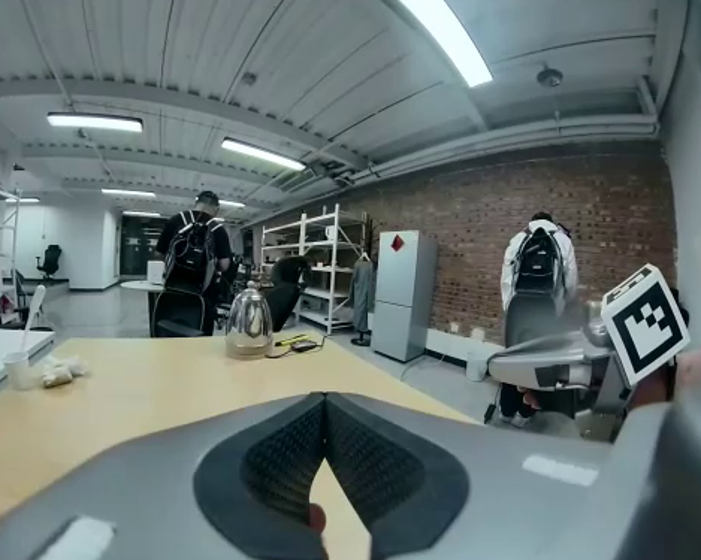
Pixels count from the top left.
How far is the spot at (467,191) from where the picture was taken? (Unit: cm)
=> About 253.9 cm
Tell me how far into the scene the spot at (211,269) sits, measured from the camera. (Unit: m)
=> About 1.230 m
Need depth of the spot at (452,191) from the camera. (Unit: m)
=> About 2.667 m
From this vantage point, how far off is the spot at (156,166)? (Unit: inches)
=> About 110.5 in
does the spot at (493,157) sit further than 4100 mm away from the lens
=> No
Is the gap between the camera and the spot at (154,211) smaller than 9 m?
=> Yes
